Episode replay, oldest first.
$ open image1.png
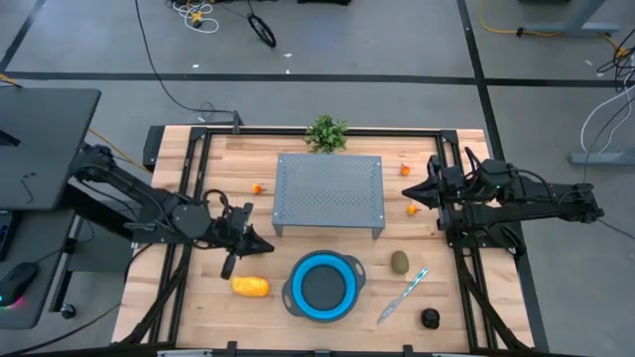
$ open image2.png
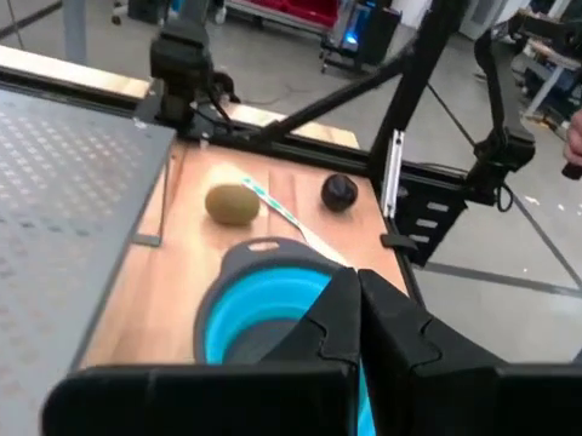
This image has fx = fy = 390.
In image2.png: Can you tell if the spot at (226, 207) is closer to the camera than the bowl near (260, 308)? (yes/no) no
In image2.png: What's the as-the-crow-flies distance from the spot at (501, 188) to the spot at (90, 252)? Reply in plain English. It comes to 78.5 cm.
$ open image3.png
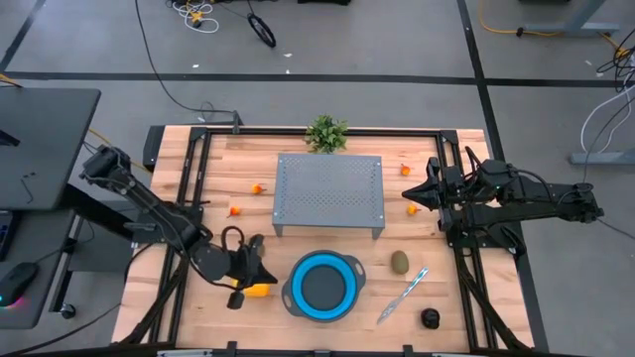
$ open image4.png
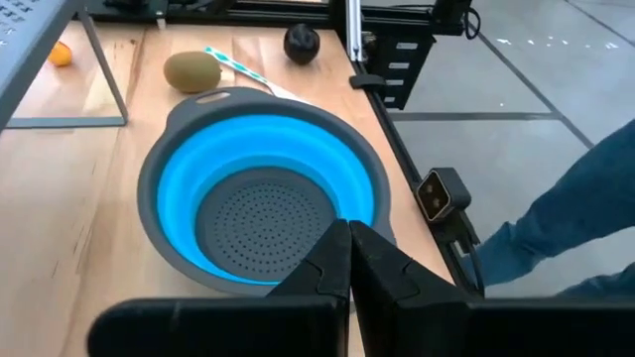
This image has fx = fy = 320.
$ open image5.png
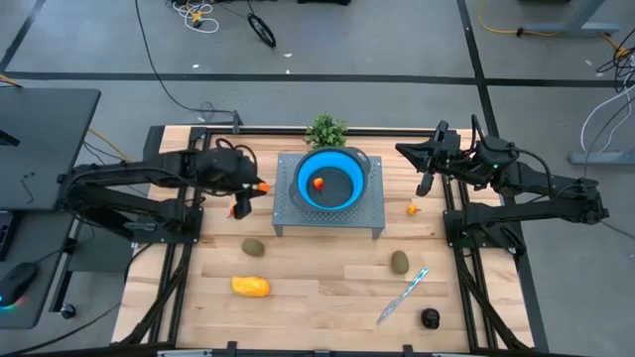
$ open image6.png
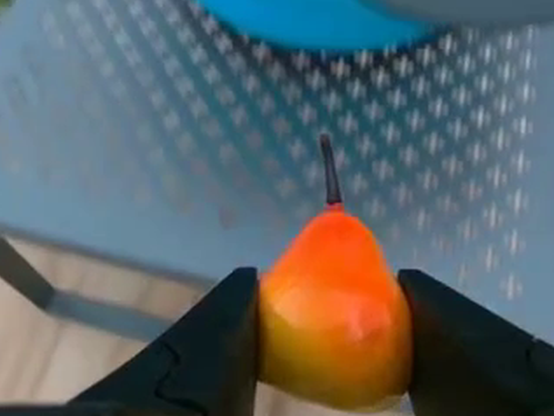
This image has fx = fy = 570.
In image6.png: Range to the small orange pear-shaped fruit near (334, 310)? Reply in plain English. Maybe 9.5 cm.
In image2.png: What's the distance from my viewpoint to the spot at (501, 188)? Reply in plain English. It's about 79.0 cm away.
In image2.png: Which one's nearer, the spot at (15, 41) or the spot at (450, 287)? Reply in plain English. The spot at (450, 287).
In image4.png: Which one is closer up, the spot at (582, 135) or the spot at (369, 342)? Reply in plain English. Looks like the spot at (369, 342).
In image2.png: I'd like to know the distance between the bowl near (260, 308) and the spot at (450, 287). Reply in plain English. About 163.9 cm, straight-line.
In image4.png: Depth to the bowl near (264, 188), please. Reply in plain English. Somewhere near 34.9 cm.
